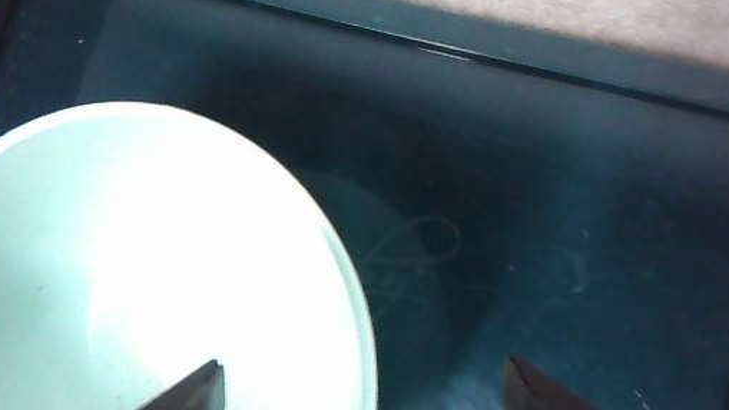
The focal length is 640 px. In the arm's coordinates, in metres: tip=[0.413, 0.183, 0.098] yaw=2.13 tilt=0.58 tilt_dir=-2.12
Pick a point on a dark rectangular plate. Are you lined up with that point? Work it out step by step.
Dark rectangular plate: pixel (583, 208)
Going straight down, the gripper lands at: (370, 378)
Error right in the picture ~ 0.044 m
Error up in the picture ~ 0.042 m
Picture right, in the arm's axes = (cos(yaw), sin(yaw)) = (cos(2.13), sin(2.13)) = (-0.531, 0.848)
Picture up, in the arm's axes = (-sin(yaw), cos(yaw)) = (-0.848, -0.531)
Move = error right * picture right + error up * picture up = 0.044 * (-0.531, 0.848) + 0.042 * (-0.848, -0.531) = (-0.059, 0.015) m
New position = tip + move = (0.413, 0.183) + (-0.059, 0.015) = (0.354, 0.198) m
Length of the move = sqrt((-0.059)**2 + 0.015**2) = 0.061 m
Lined up (within 0.02 m)? 0.061 >= 0.02, so no
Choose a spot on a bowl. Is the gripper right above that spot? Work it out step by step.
Bowl: pixel (122, 244)
Going straight down, the gripper lands at: (370, 378)
Error right in the picture ~ -0.083 m
Error up in the picture ~ 0.032 m
Picture right, in the arm's axes = (cos(yaw), sin(yaw)) = (cos(2.13), sin(2.13)) = (-0.531, 0.848)
Picture up, in the arm's axes = (-sin(yaw), cos(yaw)) = (-0.848, -0.531)
Move = error right * picture right + error up * picture up = -0.083 * (-0.531, 0.848) + 0.032 * (-0.848, -0.531) = (0.017, -0.087) m
New position = tip + move = (0.413, 0.183) + (0.017, -0.087) = (0.430, 0.096) m
Length of the move = sqrt(0.017**2 + (-0.087)**2) = 0.089 m
Lined up (within 0.02 m)? 0.089 >= 0.02, so no
